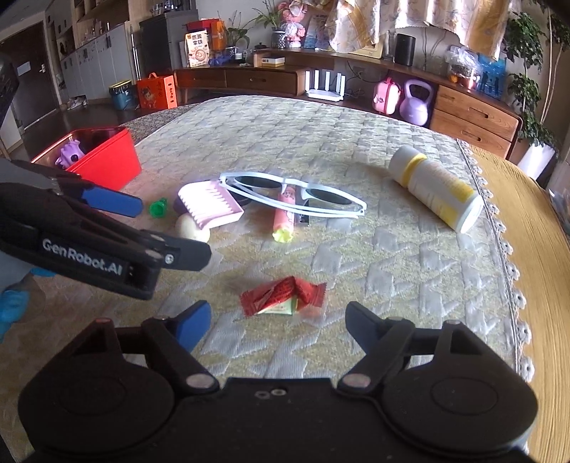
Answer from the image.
Report the depth value at the spot at pixel (144, 180). Report lengths in cm. Round it.
Maybe 29 cm.
How far off is the crinkly red foil snack packet from whoever took this picture? Report lengths in cm. Round it.
Looks like 16 cm.
